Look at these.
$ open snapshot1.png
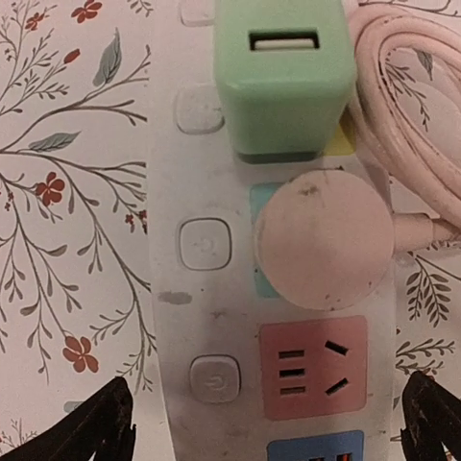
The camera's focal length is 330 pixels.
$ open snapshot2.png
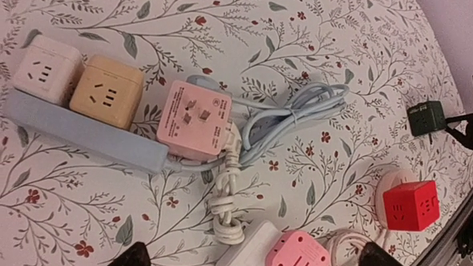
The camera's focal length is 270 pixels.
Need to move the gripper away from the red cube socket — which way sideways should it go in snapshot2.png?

Left.

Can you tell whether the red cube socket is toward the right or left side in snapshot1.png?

Right.

